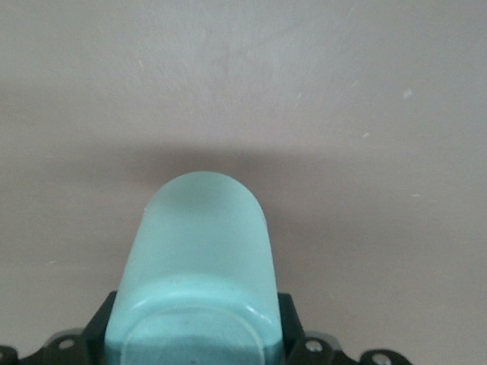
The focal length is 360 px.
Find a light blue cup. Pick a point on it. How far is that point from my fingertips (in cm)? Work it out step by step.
Where the fingertips would meet: at (202, 310), depth ≈ 16.4 cm
Light blue cup: at (194, 333), depth ≈ 10.6 cm
Ahead = object depth − fingertip depth = 10.6 − 16.4 = -5.8 cm
Right of the fingertips ≈ 0.1 cm
Down from the fingertips ≈ -1.4 cm
Distance = √(ahead² + right² + down²) = √((-5.8)² + 0.1² + (-1.4)²) = 6.0 cm
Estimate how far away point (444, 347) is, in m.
0.309
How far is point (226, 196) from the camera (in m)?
0.167
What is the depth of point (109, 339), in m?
0.112
